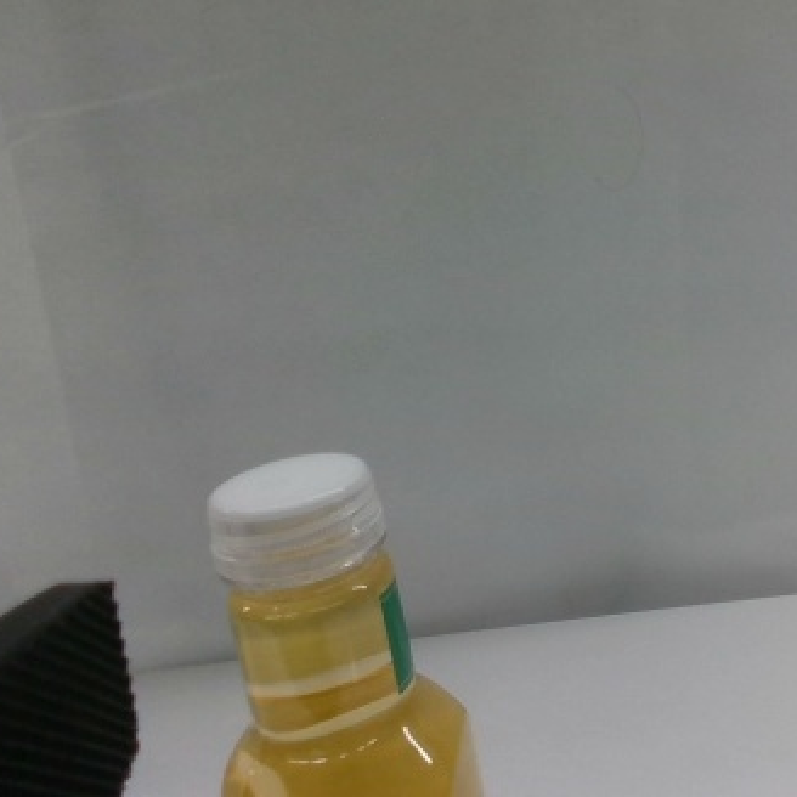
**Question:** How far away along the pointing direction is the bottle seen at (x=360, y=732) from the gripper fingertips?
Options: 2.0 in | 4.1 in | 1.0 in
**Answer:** 4.1 in

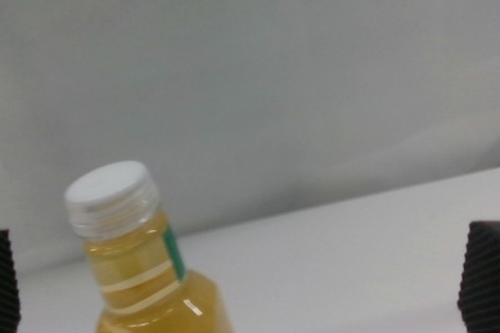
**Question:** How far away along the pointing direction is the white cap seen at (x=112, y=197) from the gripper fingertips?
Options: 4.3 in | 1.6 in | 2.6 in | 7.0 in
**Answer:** 4.3 in

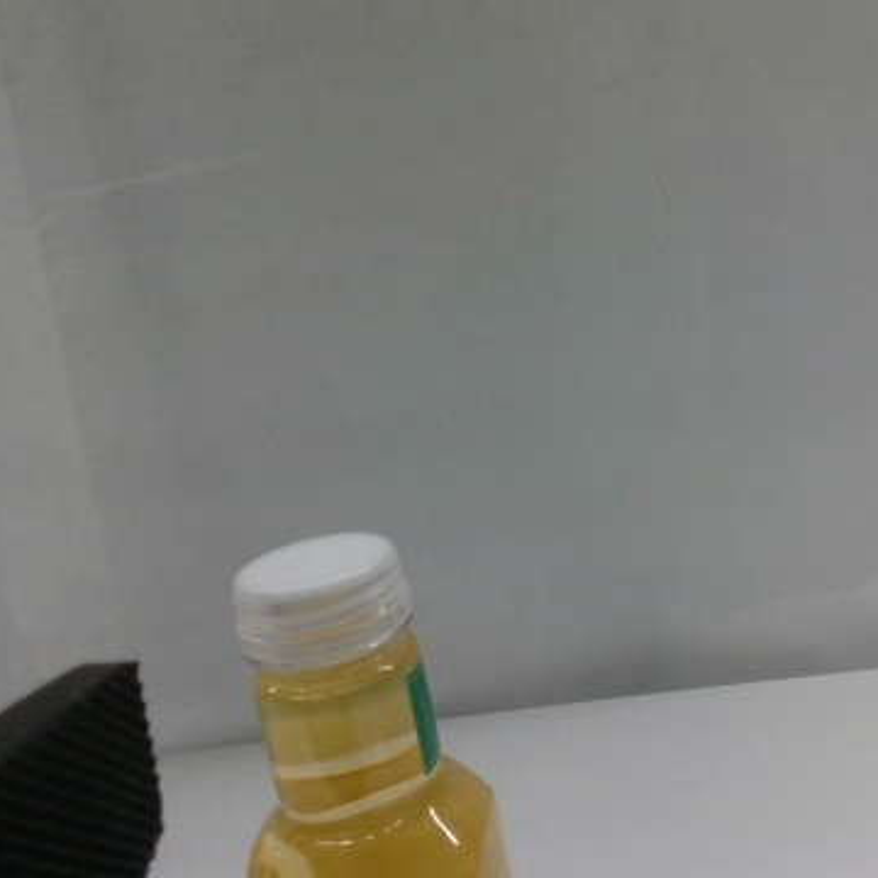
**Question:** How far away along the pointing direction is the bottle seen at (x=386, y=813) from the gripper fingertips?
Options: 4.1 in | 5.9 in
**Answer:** 4.1 in

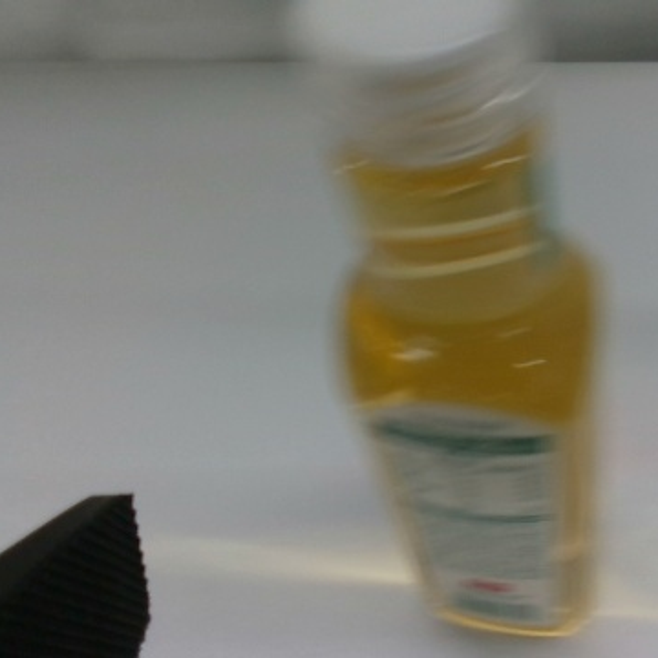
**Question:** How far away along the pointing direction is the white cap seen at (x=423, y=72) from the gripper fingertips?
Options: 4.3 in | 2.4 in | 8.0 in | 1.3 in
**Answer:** 1.3 in

